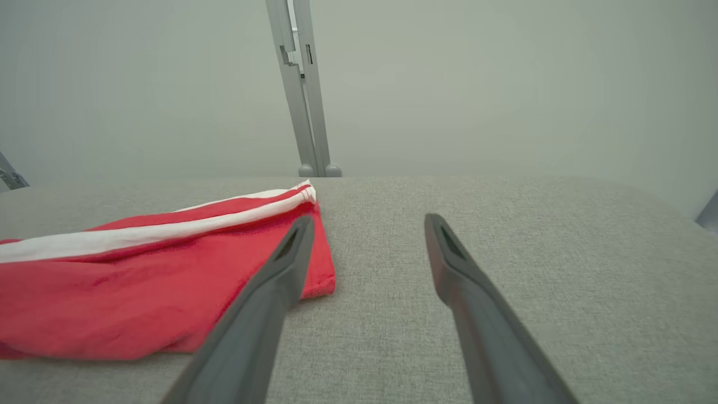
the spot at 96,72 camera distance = 60.8 centimetres
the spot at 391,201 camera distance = 31.8 centimetres
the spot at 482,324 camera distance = 6.7 centimetres
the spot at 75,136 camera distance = 71.6 centimetres
